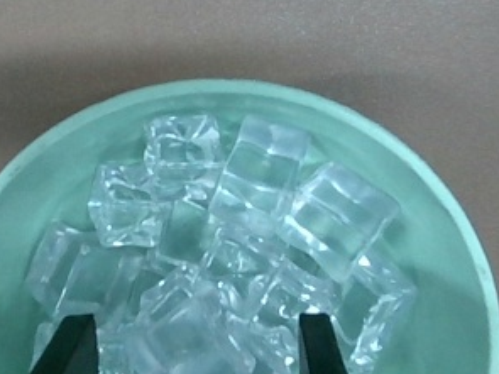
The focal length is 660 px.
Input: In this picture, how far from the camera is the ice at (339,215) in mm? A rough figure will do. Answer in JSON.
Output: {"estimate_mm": 173}
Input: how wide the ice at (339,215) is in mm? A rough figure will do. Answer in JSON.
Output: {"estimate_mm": 23}
